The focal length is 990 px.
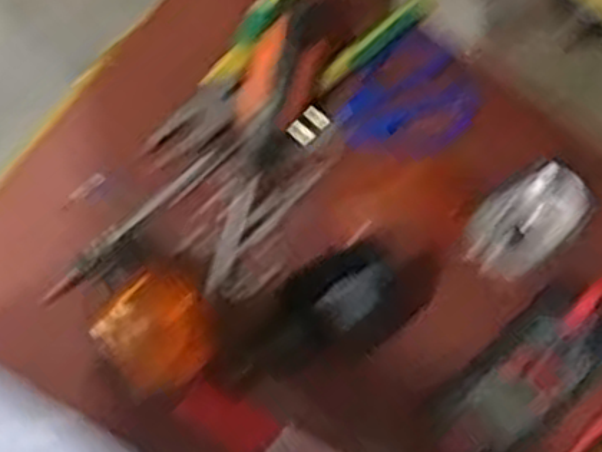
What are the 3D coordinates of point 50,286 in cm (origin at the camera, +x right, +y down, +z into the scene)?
(-15.0, 3.7, 58.3)

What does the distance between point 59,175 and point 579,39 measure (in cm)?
68.8

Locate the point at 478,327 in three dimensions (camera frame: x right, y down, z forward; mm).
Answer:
(100, 58, 589)

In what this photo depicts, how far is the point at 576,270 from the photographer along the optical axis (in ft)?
2.000

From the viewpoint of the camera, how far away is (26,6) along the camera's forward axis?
1083 mm

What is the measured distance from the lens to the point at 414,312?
59.1 cm

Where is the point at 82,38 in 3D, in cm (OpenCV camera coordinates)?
(-24.9, -21.5, 110.1)

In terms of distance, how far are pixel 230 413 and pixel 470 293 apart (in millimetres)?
155

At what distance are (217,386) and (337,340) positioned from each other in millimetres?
75

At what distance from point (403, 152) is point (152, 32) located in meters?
0.176

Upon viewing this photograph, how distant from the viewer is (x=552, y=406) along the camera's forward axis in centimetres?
58.0

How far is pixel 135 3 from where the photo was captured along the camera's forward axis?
1.113 metres

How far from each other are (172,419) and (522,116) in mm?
276

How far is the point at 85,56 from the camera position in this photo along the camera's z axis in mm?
1102

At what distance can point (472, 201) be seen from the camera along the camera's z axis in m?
0.603

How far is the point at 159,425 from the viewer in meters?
0.559

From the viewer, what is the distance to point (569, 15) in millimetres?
1090

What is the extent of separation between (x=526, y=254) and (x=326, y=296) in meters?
0.116
